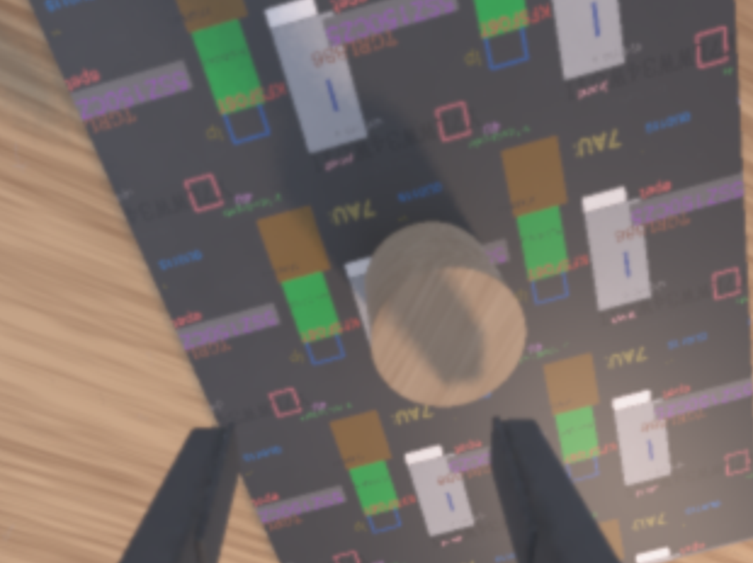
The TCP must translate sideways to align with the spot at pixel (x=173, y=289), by 41 mm to the left.
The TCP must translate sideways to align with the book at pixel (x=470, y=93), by 22 mm to the right.
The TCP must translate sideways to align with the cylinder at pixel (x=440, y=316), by 14 mm to the right.
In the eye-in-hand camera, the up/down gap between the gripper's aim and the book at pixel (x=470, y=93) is 54 mm up.
